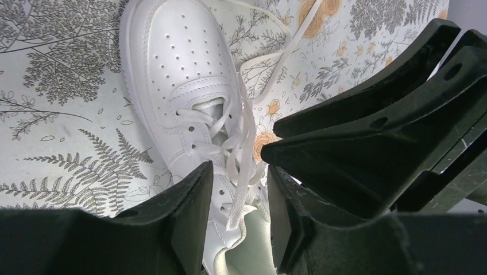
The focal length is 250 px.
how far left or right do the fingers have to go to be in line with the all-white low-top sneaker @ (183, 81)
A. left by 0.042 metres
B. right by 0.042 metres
A. left by 0.042 metres
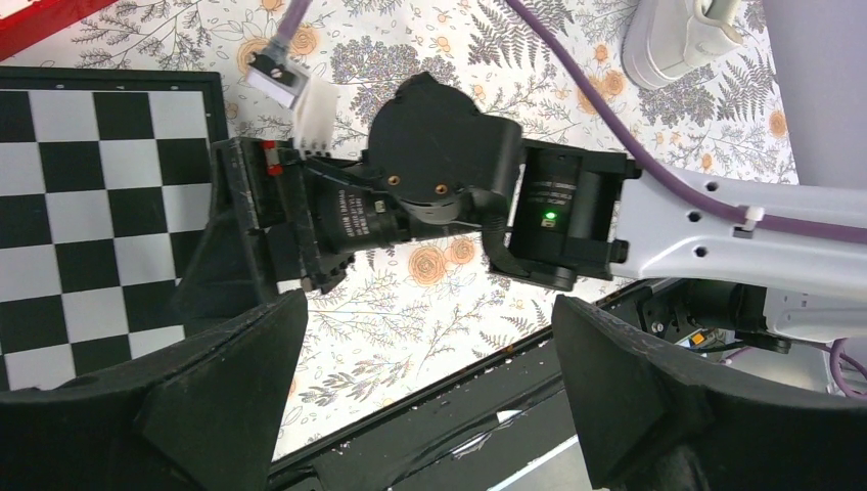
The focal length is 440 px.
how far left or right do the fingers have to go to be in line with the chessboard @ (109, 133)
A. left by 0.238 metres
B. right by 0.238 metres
A. left by 0.238 metres
